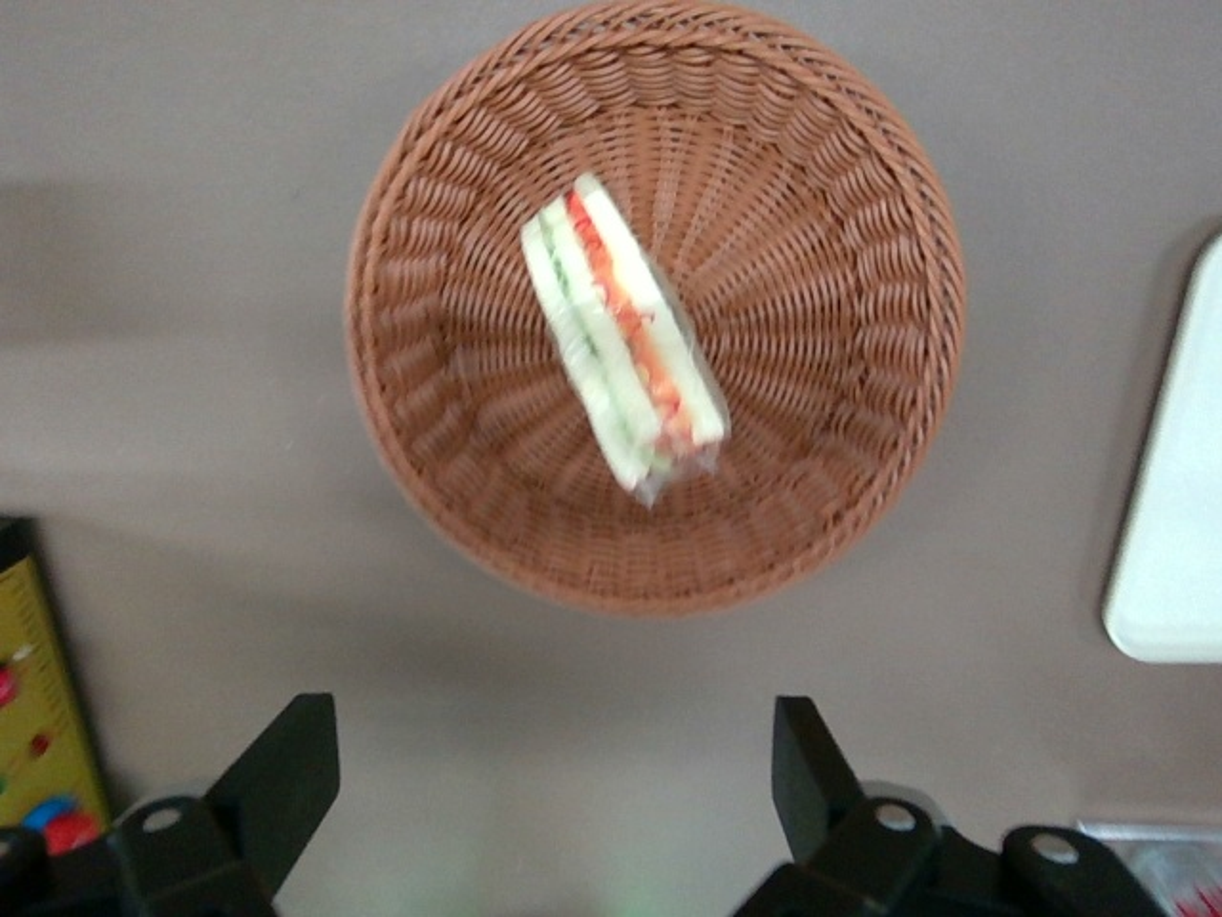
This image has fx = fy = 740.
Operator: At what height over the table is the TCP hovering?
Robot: Roughly 10.6 inches.
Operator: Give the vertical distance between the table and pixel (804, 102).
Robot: Roughly 1.8 inches.
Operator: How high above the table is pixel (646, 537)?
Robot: Roughly 0.8 inches.
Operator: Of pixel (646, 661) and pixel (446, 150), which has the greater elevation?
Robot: Pixel (446, 150).
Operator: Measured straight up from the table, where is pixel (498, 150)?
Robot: Roughly 0.9 inches.
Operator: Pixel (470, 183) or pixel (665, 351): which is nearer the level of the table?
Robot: Pixel (470, 183).
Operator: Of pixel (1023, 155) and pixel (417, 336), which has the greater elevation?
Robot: Pixel (417, 336).
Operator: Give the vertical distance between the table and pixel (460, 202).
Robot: Roughly 0.8 inches.
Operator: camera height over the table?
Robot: Roughly 15.8 inches.
